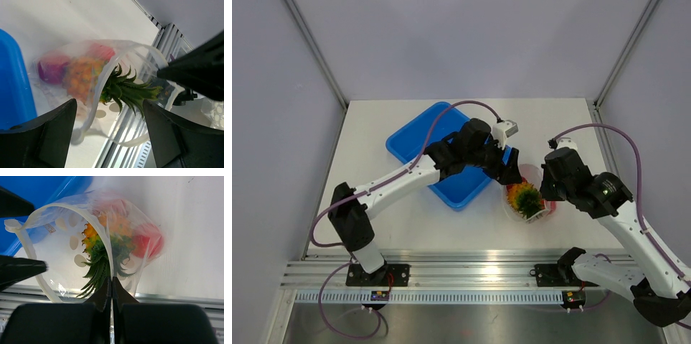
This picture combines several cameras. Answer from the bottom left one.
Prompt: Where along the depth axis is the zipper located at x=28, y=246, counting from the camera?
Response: 17.5cm

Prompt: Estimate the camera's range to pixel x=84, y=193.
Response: 34.8cm

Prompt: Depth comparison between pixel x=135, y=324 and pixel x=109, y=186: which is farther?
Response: pixel x=109, y=186

